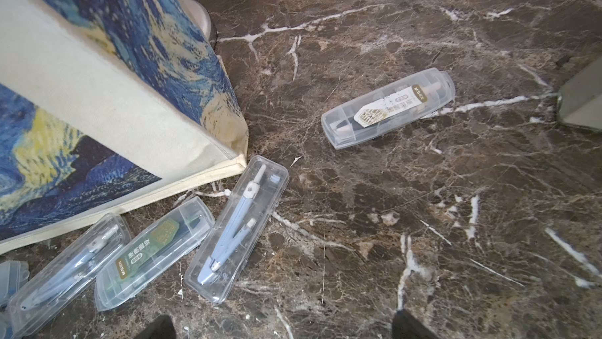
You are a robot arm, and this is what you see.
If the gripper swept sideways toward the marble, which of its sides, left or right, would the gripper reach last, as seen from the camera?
right
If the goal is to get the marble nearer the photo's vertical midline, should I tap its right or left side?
right
